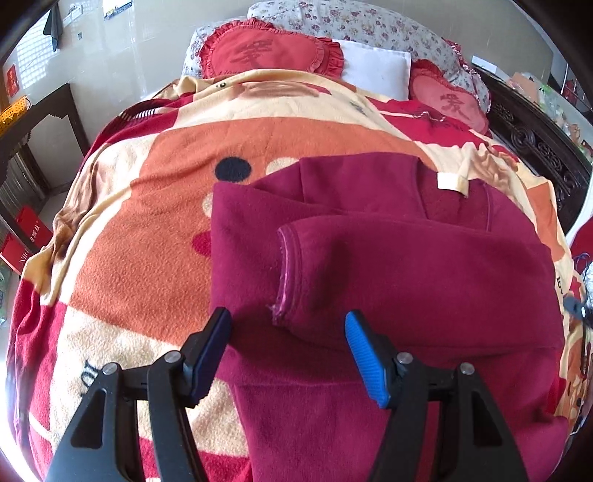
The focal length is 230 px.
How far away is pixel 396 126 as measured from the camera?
27.6 centimetres

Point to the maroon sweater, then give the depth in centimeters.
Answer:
(419, 267), 13.4 centimeters

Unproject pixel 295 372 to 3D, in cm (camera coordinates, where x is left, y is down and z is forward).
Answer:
(-0.5, 6.6, 11.4)

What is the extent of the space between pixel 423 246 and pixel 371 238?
4.2cm

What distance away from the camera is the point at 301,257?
127 mm

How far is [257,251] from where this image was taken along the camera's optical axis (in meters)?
0.143

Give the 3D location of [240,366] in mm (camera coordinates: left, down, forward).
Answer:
(25, 62, 112)

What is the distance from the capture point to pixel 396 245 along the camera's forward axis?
13.9 centimetres

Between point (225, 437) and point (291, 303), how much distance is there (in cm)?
10.2

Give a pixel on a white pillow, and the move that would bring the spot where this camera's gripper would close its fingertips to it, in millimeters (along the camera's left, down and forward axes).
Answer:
(374, 71), offset (-269, -589, 353)

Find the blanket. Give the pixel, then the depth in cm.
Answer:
[148, 237], 16.9 cm

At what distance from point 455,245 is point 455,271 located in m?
0.023

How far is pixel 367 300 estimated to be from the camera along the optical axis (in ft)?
0.418

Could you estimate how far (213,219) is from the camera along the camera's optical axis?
0.157 meters

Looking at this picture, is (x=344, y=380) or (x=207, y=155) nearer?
(x=344, y=380)

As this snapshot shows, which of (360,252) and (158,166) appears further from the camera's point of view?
(158,166)

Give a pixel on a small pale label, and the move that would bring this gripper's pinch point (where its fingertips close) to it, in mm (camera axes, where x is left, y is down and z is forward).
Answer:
(450, 184), offset (-168, -106, 49)

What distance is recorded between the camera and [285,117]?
0.751 ft

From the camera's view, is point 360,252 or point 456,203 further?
point 456,203

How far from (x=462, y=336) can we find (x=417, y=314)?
4.9 centimetres

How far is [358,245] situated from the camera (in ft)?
0.445
